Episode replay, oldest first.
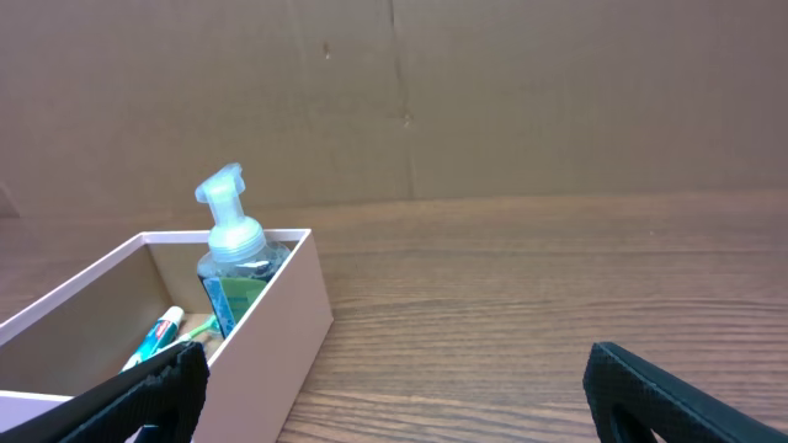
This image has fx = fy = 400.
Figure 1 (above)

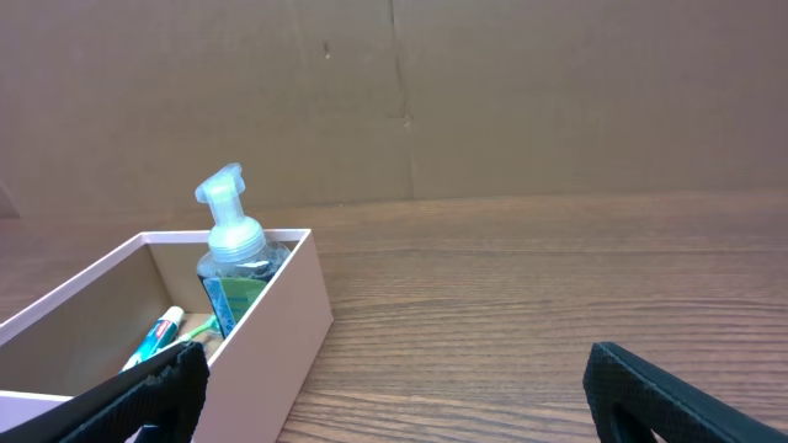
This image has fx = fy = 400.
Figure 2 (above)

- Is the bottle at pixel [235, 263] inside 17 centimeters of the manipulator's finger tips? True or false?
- False.
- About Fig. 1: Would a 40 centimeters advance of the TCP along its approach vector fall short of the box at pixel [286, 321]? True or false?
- False.
